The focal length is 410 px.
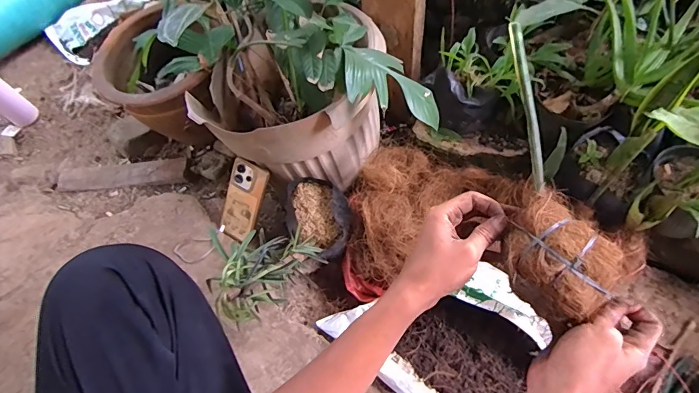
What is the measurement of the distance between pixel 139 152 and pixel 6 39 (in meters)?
0.73

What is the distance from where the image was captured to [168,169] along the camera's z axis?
0.95 metres

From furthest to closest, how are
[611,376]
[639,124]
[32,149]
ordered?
[32,149] > [639,124] > [611,376]

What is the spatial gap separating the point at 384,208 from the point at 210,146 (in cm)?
53.0

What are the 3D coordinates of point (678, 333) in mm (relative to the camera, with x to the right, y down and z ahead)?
(564, 235, 704)

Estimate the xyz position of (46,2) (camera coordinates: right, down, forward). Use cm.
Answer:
(-95.7, -61.2, 129.7)

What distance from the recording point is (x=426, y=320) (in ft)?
2.44

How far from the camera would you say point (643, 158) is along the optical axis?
0.72 metres

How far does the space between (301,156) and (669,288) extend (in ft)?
2.35

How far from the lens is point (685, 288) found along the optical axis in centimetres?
75.8

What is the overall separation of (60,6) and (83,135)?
540 millimetres

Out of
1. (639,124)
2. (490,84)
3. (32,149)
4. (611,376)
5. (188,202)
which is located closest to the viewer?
(611,376)

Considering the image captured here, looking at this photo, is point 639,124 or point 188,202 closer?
point 639,124

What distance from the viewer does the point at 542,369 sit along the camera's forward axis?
0.37 m

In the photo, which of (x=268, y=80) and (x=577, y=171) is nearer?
(x=577, y=171)

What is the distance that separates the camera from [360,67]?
61.5cm

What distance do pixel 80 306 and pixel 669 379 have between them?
2.822 feet

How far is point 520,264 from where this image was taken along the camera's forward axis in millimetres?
384

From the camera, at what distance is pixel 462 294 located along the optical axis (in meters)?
0.69

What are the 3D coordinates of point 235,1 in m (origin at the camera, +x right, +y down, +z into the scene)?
(-0.217, -0.371, 0.779)

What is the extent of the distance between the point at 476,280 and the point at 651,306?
34.9cm

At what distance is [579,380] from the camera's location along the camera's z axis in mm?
340

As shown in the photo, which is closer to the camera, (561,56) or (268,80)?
(561,56)
